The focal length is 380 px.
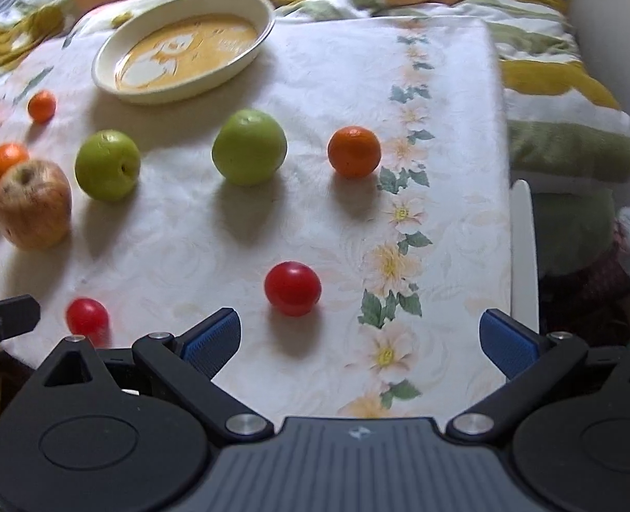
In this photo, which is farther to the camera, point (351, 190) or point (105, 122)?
point (105, 122)

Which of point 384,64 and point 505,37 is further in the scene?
point 505,37

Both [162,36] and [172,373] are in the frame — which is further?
[162,36]

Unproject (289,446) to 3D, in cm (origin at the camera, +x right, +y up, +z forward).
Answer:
(-0.5, -3.0, 5.5)

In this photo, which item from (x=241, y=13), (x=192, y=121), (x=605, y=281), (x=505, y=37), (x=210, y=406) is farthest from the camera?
(x=505, y=37)

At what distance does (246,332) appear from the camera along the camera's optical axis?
226 millimetres

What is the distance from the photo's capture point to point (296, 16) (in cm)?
58.2

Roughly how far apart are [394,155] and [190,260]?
16.7 centimetres

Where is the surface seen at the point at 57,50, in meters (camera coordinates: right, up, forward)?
(-0.386, 0.280, 0.408)

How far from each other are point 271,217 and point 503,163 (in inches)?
6.86

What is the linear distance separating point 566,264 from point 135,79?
70.1 centimetres

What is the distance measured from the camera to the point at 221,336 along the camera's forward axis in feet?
0.38

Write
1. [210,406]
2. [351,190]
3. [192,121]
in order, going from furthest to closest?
[192,121]
[351,190]
[210,406]

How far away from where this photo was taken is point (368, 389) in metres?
0.20

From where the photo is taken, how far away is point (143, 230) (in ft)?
0.86

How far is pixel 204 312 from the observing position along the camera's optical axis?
0.765 feet

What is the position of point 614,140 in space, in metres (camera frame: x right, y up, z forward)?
(0.414, 0.153, 0.401)

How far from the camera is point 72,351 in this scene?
80mm

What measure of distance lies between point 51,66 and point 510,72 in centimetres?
67.2

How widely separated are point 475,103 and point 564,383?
0.29 meters

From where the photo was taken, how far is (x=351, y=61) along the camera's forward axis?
33.7 cm

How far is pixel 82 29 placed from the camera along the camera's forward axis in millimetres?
707

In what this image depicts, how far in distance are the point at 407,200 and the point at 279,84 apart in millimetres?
165
